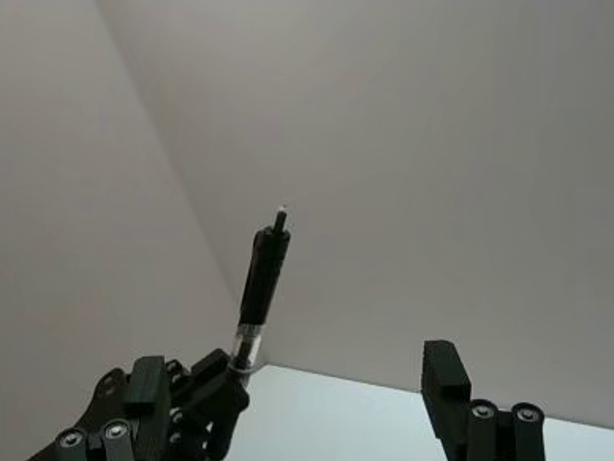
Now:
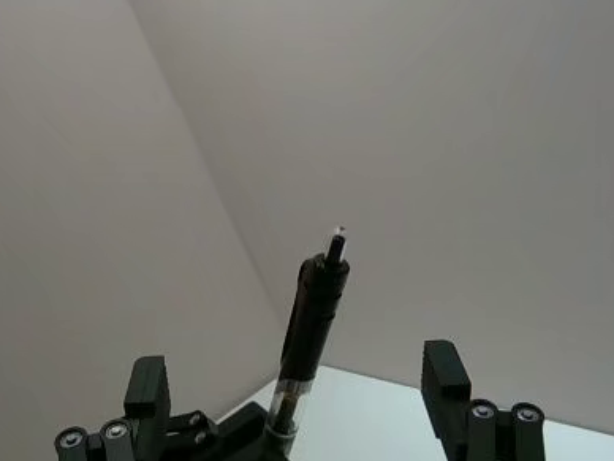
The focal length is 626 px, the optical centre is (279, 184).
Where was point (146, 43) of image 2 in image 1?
[122, 63]
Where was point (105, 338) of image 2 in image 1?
[80, 341]
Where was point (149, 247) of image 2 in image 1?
[123, 256]
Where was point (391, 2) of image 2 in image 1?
[345, 30]
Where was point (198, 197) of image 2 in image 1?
[170, 208]
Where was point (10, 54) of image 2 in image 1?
out of view
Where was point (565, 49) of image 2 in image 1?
[489, 74]
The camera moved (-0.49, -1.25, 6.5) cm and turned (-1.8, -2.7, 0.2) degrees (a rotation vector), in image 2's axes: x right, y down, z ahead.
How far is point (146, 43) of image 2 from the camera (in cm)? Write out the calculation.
In image 1: (122, 63)
Lens distortion: small
With the camera's turn undone = (122, 63) rotated by (1.8, 2.7, -0.2) degrees = (152, 44)
Disparity in x = 152 - 146 = 6 px, too small to triangulate
Depth by eye ~ 100.2 cm
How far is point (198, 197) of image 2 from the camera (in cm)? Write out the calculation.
In image 1: (170, 208)
Lens distortion: small
With the camera's turn undone = (170, 208) rotated by (1.8, 2.7, -0.2) degrees = (200, 189)
Disparity in y = 189 - 197 = -8 px, too small to triangulate
Depth by eye ~ 102.6 cm
